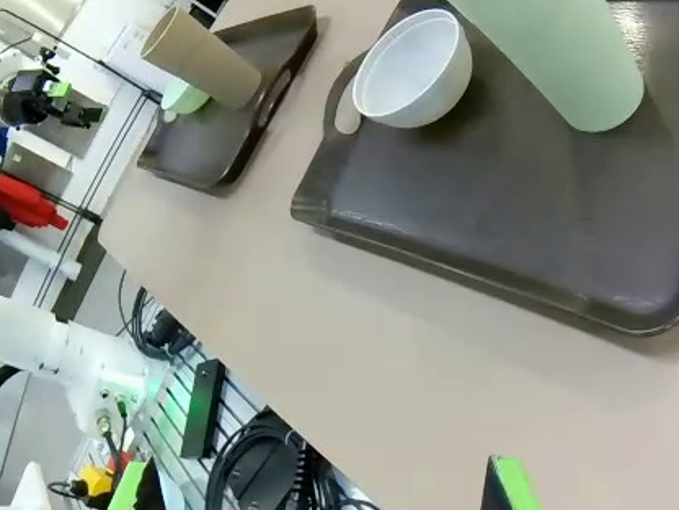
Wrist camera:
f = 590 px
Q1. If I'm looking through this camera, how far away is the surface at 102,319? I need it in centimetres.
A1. around 341.7 centimetres

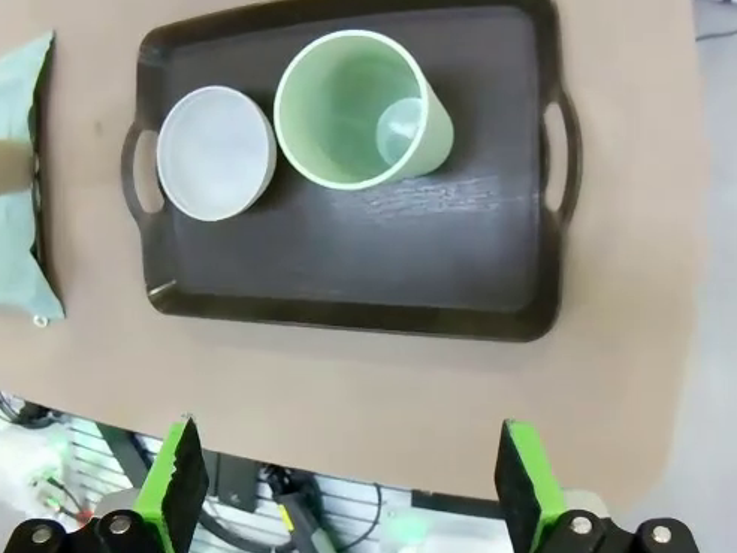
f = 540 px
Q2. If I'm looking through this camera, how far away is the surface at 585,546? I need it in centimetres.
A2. around 8.9 centimetres

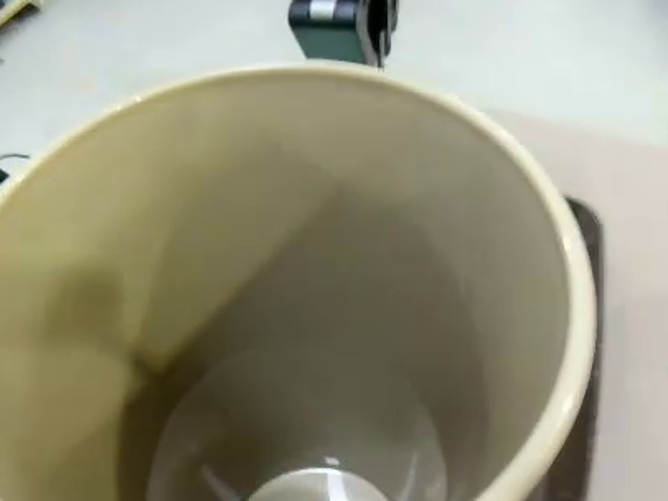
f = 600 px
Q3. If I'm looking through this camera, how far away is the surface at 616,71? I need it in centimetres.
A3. around 212.5 centimetres

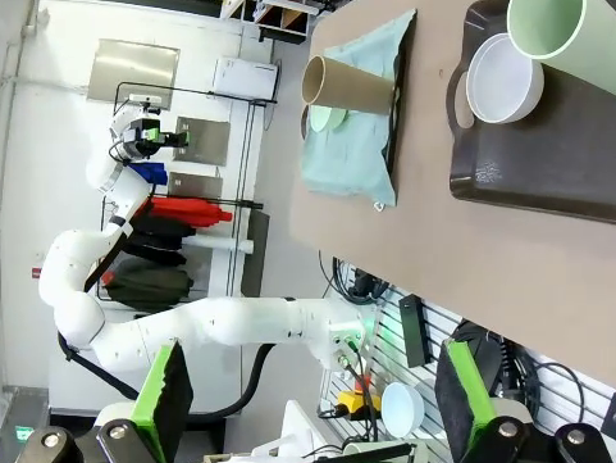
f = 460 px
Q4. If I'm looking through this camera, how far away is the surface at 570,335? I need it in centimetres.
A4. around 44.9 centimetres

